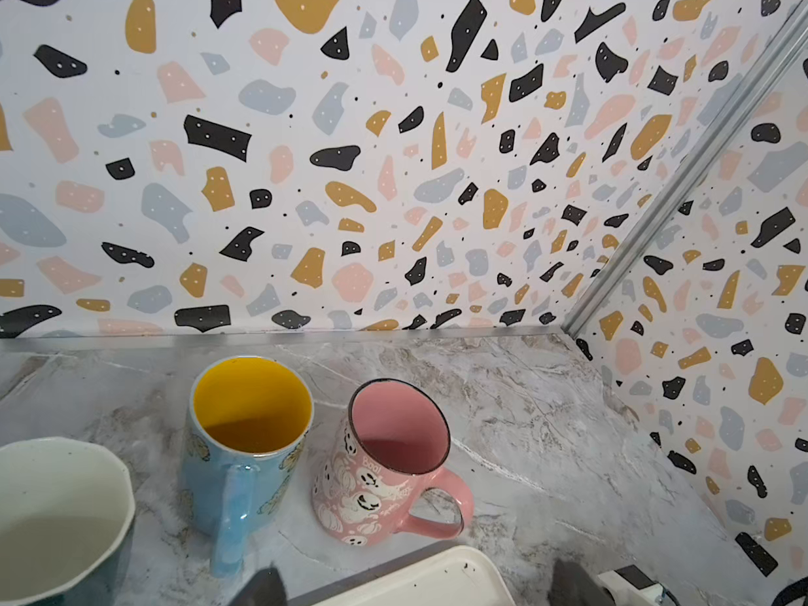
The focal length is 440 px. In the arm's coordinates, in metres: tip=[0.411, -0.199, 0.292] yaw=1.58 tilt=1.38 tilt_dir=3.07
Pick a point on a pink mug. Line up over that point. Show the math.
Pink mug: pixel (396, 421)
Going straight down, the gripper lands: below the picture
Offset right in the picture: about 0.059 m
Offset up in the picture: about 0.222 m
Picture right, in the arm's axes = (cos(yaw), sin(yaw)) = (cos(1.58), sin(1.58)) = (-0.009, 1.000)
Picture up, in the arm's axes = (-sin(yaw), cos(yaw)) = (-1.000, -0.009)
Move = offset right * picture right + offset up * picture up = 0.059 * (-0.009, 1.000) + 0.222 * (-1.000, -0.009) = (-0.223, 0.057) m
Goal = tip + move = (0.411, -0.199) + (-0.223, 0.057) = (0.188, -0.142) m
Length of the move = sqrt((-0.223)^2 + 0.057^2) = 0.230 m
Lined up already (within 0.02 m)? 0.230 >= 0.02, so no
